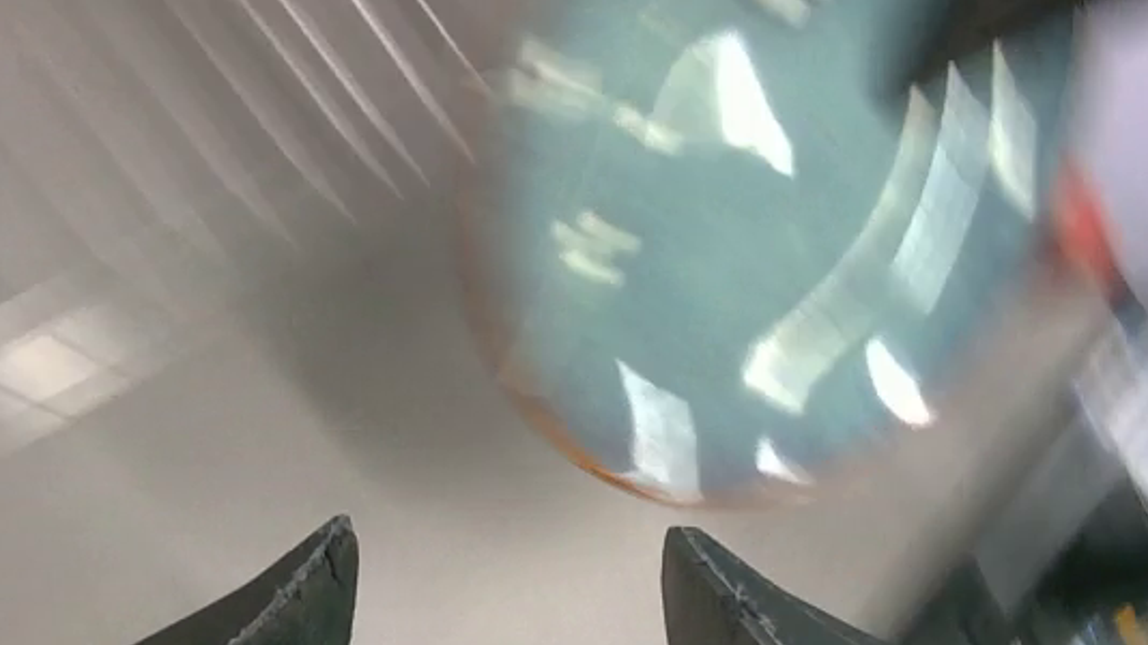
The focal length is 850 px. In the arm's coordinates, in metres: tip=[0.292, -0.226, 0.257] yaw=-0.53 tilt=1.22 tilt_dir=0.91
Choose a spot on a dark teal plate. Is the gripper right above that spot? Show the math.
Dark teal plate: at (744, 256)
Spot straight below the gripper: (333, 642)
Error right in the picture ≈ 0.091 m
Error up in the picture ≈ 0.103 m
Picture right, in the arm's axes = (cos(yaw), sin(yaw)) = (cos(-0.53), sin(-0.53)) = (0.863, -0.506)
Picture up, in the arm's axes = (-sin(yaw), cos(yaw)) = (0.506, 0.863)
Move = error right · picture right + error up · picture up = 0.091 · (0.863, -0.506) + 0.103 · (0.506, 0.863) = (0.131, 0.043) m
Target = tip + move = (0.292, -0.226) + (0.131, 0.043) = (0.423, -0.183) m
Distance to move = √(0.131² + 0.043²) = 0.138 m
Lined up (within 0.02 m)? 0.138 ≥ 0.02, so no
